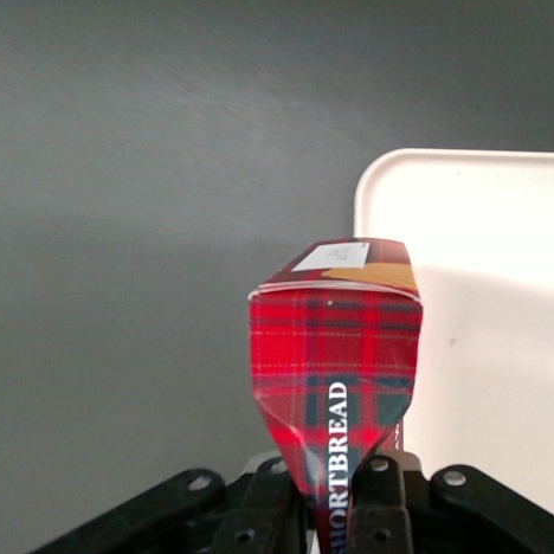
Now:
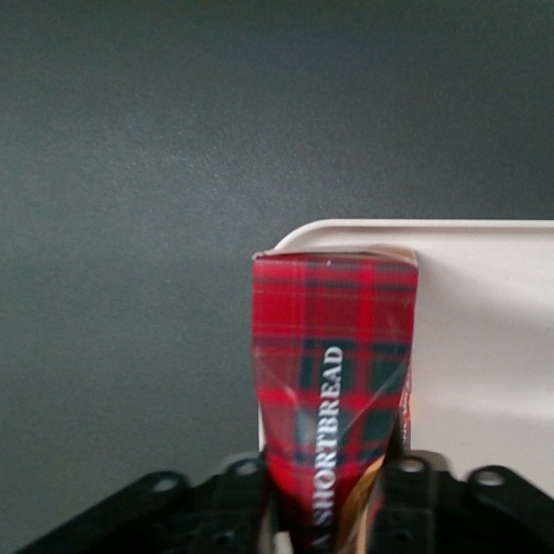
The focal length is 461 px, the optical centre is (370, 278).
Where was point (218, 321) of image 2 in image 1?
[323, 221]
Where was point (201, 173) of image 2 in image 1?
[314, 115]
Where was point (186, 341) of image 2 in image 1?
[301, 235]
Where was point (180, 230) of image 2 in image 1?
[298, 156]
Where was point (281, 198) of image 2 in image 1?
[370, 134]
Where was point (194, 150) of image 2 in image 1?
[310, 99]
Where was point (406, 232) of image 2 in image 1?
[459, 160]
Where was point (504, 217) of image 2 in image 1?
[528, 150]
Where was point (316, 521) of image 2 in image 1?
moved
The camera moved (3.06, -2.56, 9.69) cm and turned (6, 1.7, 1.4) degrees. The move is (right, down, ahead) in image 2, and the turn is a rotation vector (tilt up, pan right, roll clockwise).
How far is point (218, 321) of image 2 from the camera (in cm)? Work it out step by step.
In image 1: (323, 221)
Lens distortion: small
With the camera's turn undone = (323, 221) rotated by (-6, -1.7, -1.4) degrees = (309, 271)
Parallax in x = 309 - 218 = 91 px
Pixels from centre = 309 - 370 = -61 px
Depth = (focal length · move right - pixels from centre · move ahead) / parallax = (461 · 3.06 - (-61) · 9.69) / 91 = (1410.66 - (-591.09)) / 91 = 2001.75 / 91 = 22.0 cm
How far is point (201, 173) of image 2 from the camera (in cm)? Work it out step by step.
In image 1: (314, 115)
Lens distortion: small
With the camera's turn undone = (314, 115) rotated by (-6, -1.7, -1.4) degrees = (299, 169)
Parallax in x = 299 - 201 = 98 px
Pixels from centre = 299 - 370 = -71 px
Depth = (focal length · move right - pixels from centre · move ahead) / parallax = (461 · 3.06 - (-71) · 9.69) / 98 = (1410.66 - (-687.99)) / 98 = 2098.65 / 98 = 21.4 cm
